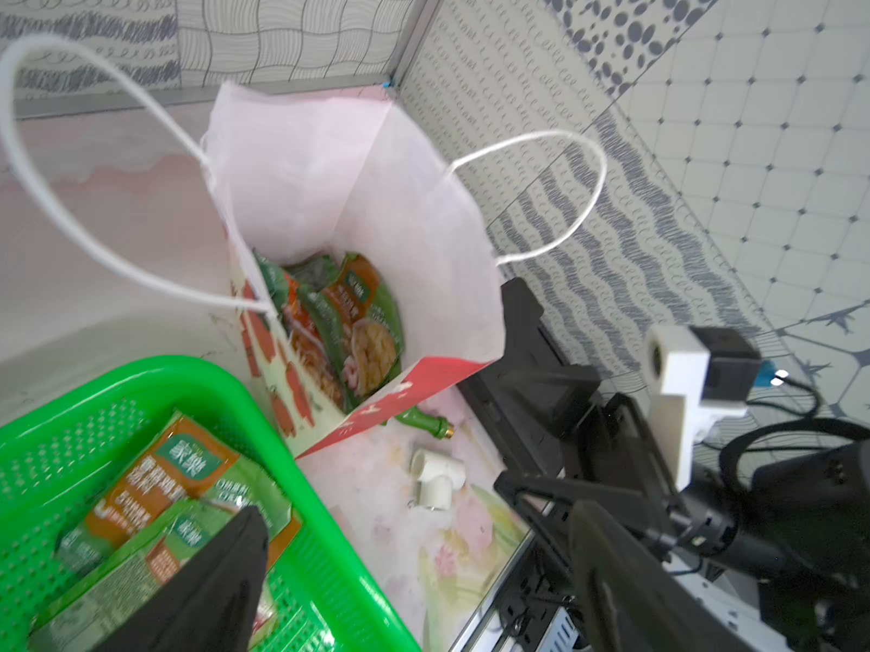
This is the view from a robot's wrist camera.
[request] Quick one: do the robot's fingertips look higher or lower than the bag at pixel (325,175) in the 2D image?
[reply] lower
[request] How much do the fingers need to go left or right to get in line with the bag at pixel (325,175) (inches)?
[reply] left by 3
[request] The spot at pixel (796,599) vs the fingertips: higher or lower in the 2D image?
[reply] lower
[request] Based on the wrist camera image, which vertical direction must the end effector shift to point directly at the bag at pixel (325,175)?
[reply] up
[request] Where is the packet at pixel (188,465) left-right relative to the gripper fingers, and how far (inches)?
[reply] left by 7
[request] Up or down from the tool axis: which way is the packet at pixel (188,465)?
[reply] down
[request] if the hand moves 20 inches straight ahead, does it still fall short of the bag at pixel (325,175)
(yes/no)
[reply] no
